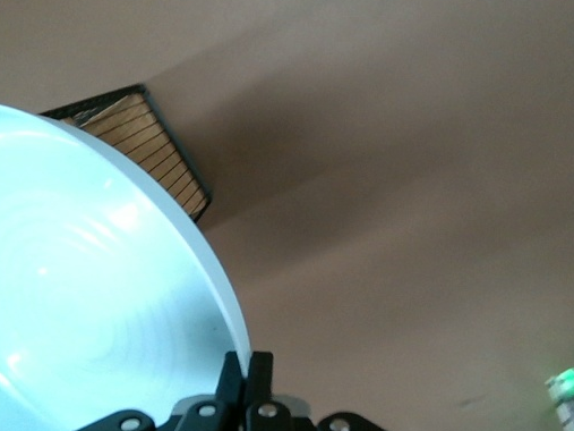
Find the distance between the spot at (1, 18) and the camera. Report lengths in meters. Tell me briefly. It's 0.480 meters away.
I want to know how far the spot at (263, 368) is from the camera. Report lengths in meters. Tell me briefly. Its depth is about 0.144 meters.
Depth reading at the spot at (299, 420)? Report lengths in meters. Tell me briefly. Somewhere near 0.120 meters.
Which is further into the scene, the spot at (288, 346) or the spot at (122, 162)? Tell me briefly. The spot at (288, 346) is deeper.
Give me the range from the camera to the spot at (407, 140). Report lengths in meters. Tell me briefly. It's roughly 0.482 meters from the lens.
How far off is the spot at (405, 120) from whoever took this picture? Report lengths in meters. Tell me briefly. Approximately 0.474 meters.
